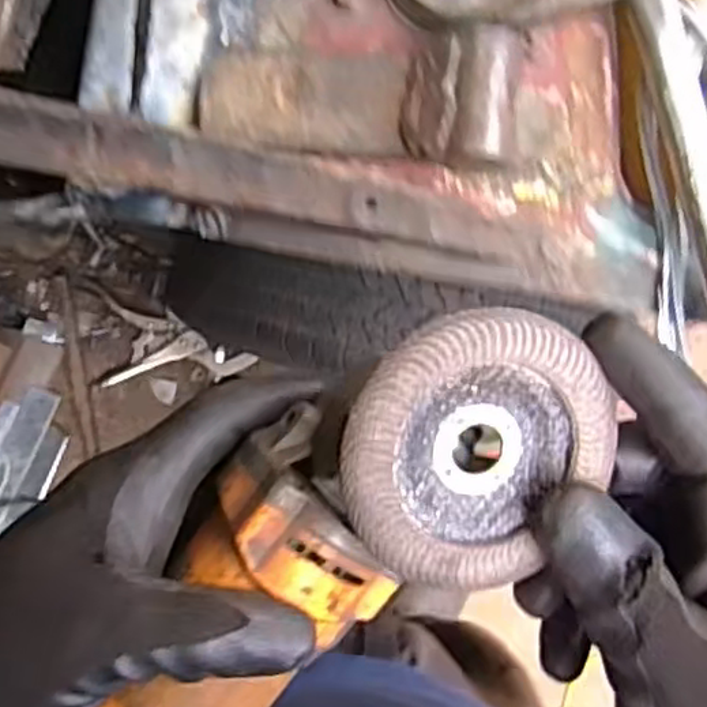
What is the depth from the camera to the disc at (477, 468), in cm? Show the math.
Edges: (472, 308), (472, 593)
True size across the view ≈ 8.3 cm
Apparent size = 593 − 308 = 285 px
Focal length ≈ 890 px
Depth = focal length × true size / apparent size = 890 × 8.3 / 285 = 25.9 cm
